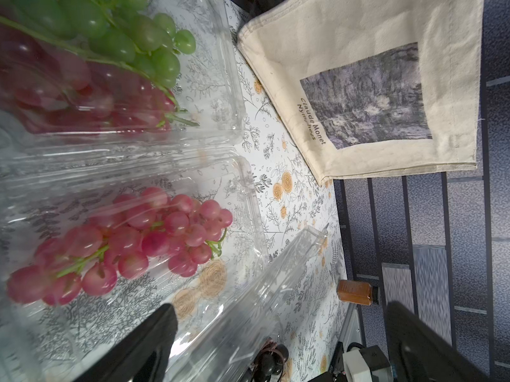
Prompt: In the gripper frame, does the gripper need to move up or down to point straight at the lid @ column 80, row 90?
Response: Up.

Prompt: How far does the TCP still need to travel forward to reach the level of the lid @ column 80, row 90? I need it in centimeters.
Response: 6.6 centimeters.

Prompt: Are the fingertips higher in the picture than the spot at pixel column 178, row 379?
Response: Yes.

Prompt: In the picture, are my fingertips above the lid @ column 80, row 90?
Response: No.

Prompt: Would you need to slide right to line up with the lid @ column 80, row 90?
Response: No.

